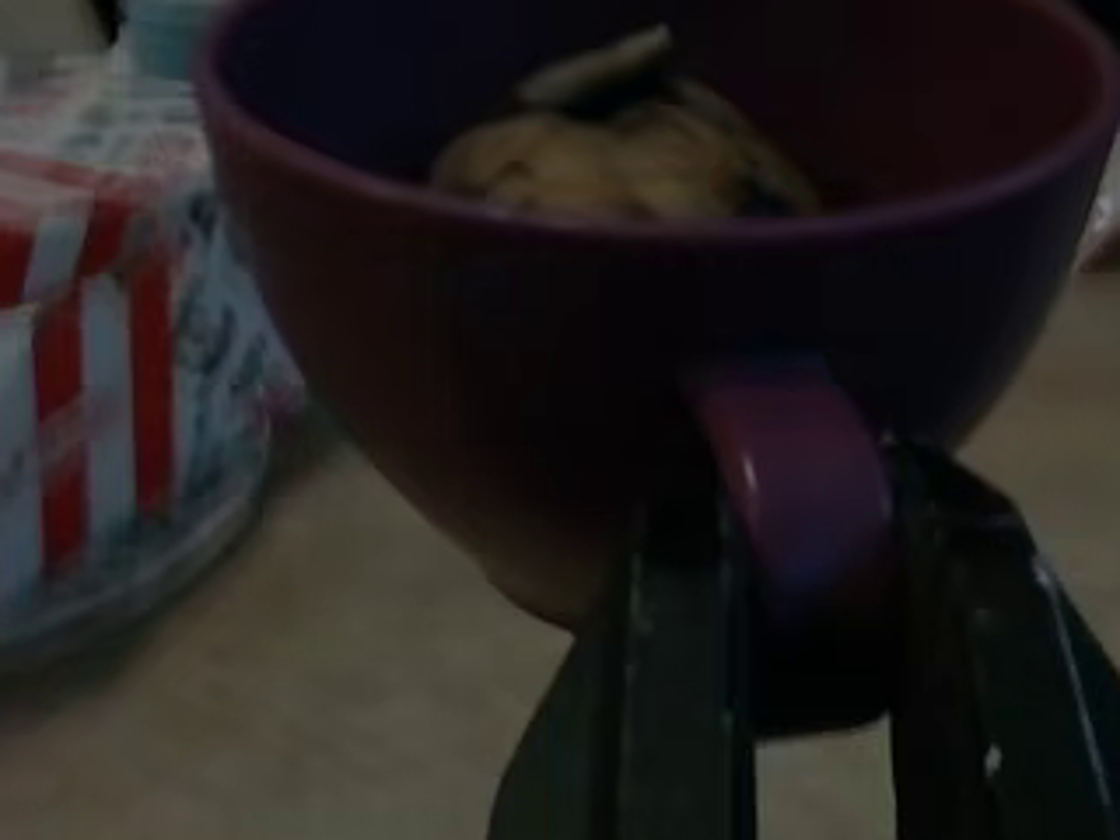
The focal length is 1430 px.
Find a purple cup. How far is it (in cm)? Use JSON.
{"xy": [519, 362], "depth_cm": 10.7}
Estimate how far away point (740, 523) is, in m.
0.092
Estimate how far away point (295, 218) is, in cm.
11.3
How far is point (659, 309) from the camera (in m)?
0.103
